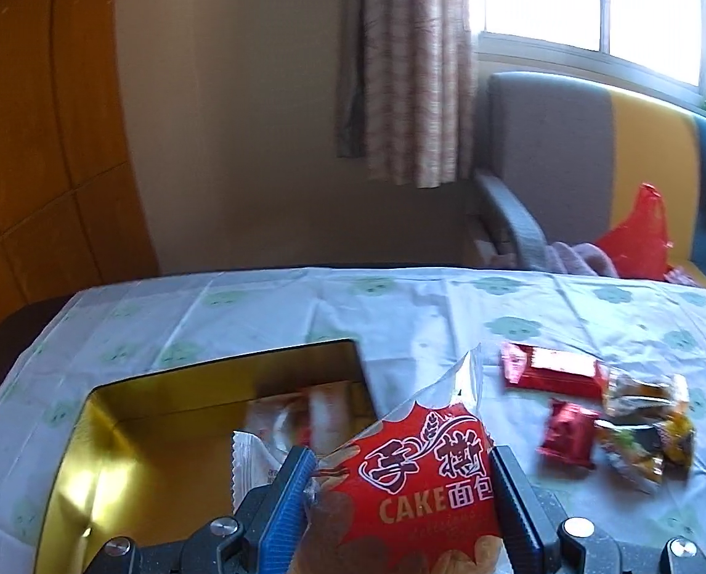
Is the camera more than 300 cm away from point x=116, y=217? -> no
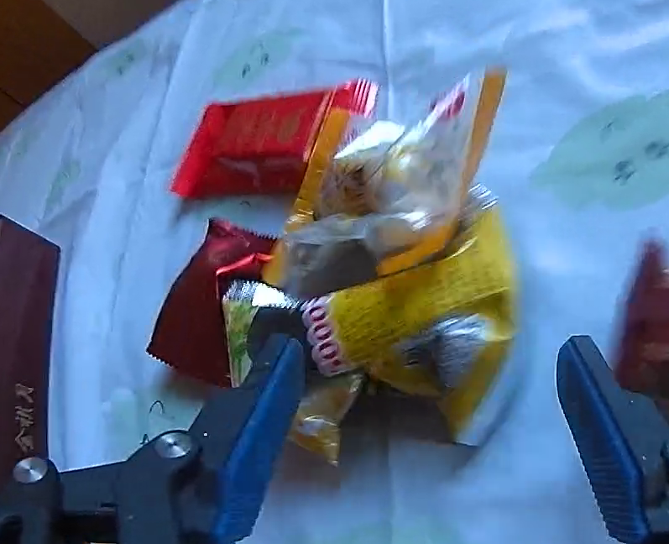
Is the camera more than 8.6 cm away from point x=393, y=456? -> yes
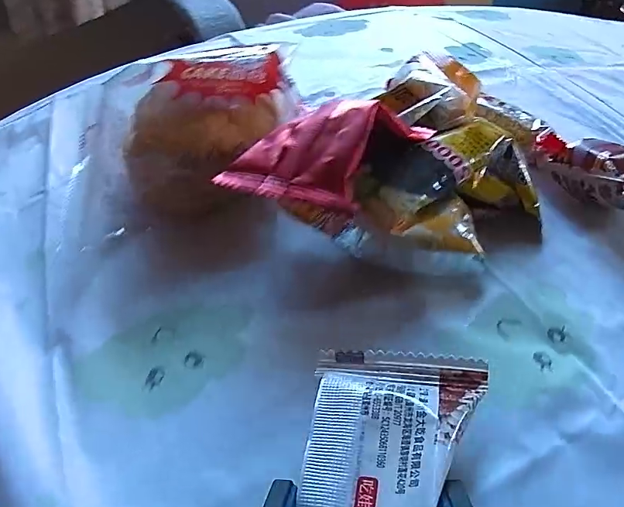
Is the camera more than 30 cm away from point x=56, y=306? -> no
